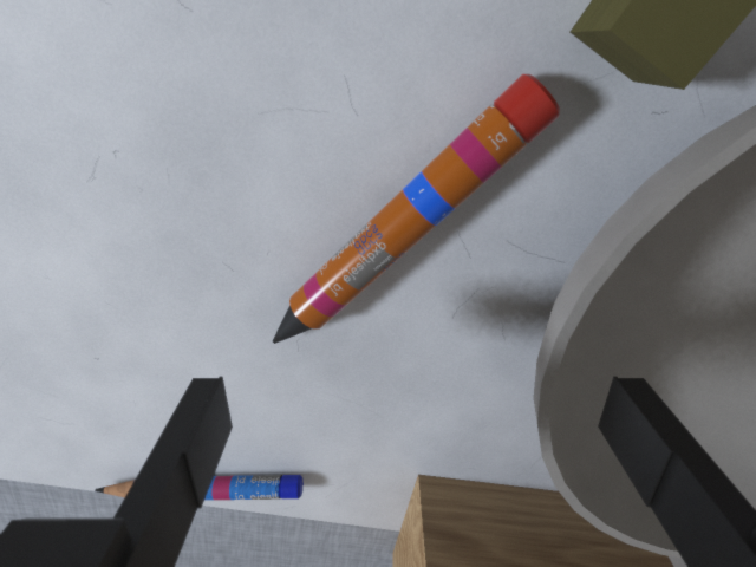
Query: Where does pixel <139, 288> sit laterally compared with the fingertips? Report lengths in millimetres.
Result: Estimate: 88 millimetres left.
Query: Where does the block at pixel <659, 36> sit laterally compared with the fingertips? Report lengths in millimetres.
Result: Estimate: 49 millimetres right.
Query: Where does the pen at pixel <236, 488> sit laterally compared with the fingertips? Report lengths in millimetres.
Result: Estimate: 67 millimetres left.
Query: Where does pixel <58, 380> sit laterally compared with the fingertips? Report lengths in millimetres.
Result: Estimate: 129 millimetres left.
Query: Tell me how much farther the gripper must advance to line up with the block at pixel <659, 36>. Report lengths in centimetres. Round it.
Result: Estimated 3 centimetres.
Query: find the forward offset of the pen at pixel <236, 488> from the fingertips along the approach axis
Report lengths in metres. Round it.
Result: 0.05 metres or so.
